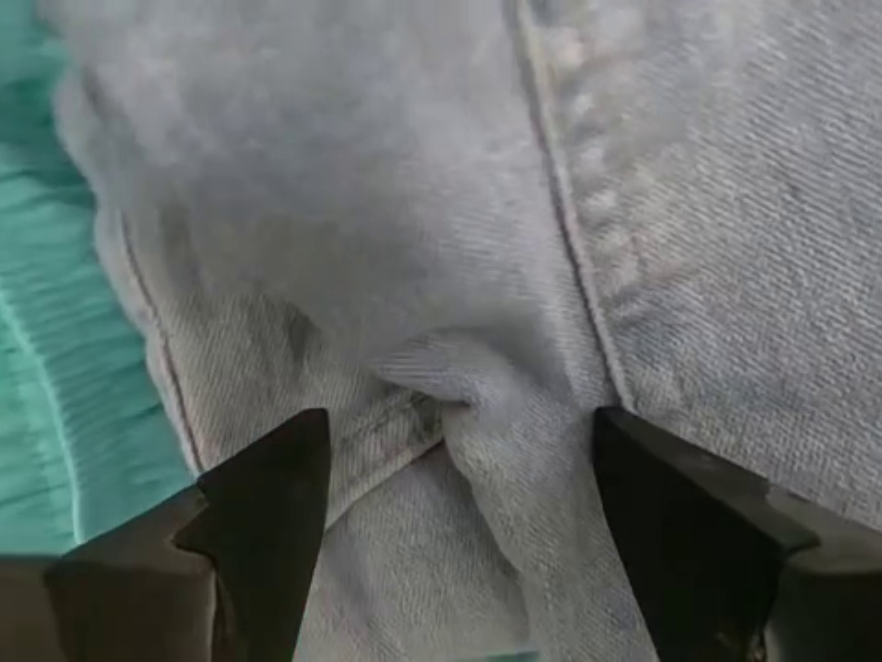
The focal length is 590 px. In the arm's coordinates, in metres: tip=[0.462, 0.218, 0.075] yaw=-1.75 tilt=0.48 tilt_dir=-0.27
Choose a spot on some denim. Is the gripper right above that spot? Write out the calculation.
Denim: pixel (484, 217)
Where the gripper would land: (461, 435)
Error right in the picture: about 0.003 m
Error up in the picture: about 0.038 m
Picture right, in the arm's axes = (cos(yaw), sin(yaw)) = (cos(-1.75), sin(-1.75)) = (-0.178, -0.984)
Picture up, in the arm's axes = (-sin(yaw), cos(yaw)) = (0.984, -0.178)
Move = error right * picture right + error up * picture up = 0.003 * (-0.178, -0.984) + 0.038 * (0.984, -0.178) = (0.037, -0.010) m
Target = tip + move = (0.462, 0.218) + (0.037, -0.010) = (0.499, 0.208) m
Distance to move = sqrt(0.037^2 + (-0.010)^2) = 0.038 m
Lined up (within 0.02 m)? 0.038 >= 0.02, so no
